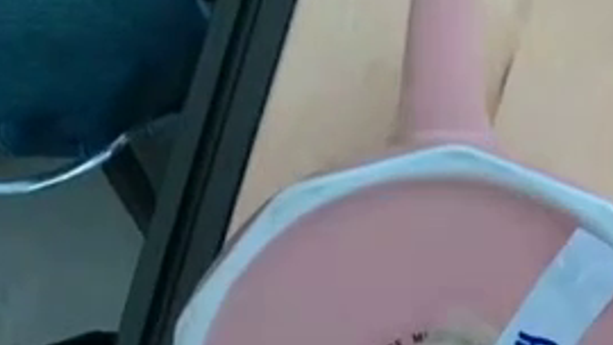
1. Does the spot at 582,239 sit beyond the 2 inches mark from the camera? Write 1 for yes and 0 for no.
1
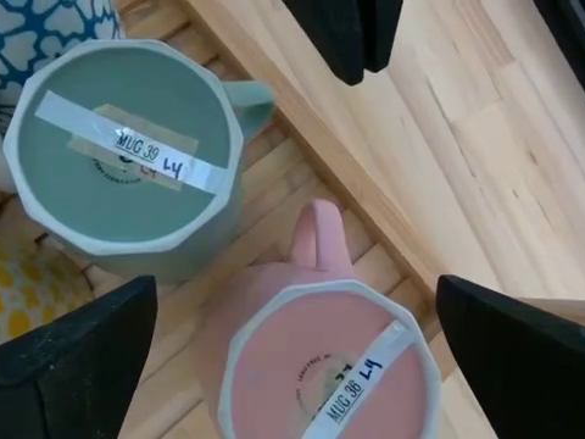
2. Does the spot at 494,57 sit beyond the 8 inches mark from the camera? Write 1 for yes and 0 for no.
1
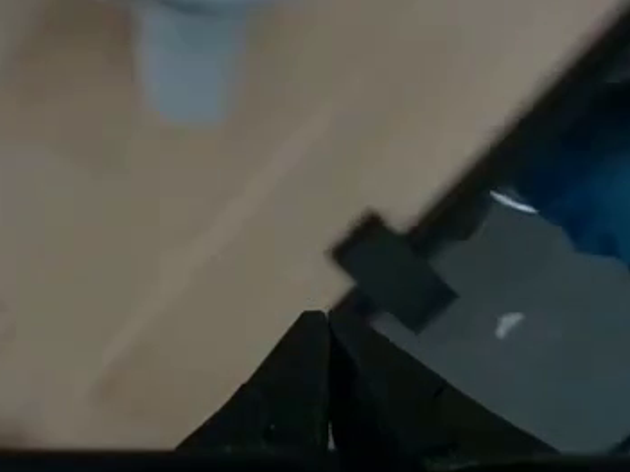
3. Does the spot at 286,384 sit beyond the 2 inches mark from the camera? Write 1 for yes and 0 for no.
1
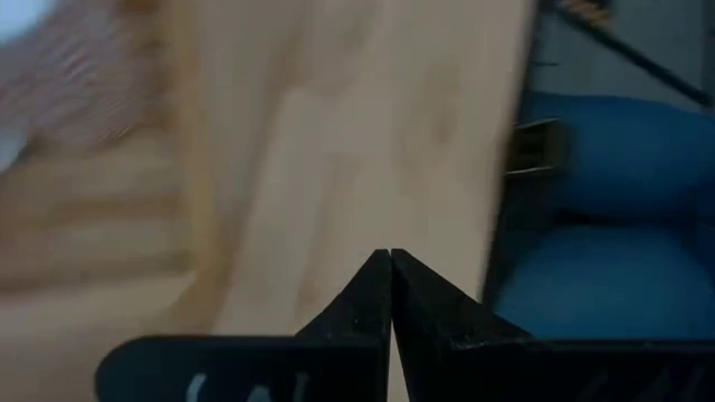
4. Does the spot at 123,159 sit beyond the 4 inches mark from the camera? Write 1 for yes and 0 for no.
1
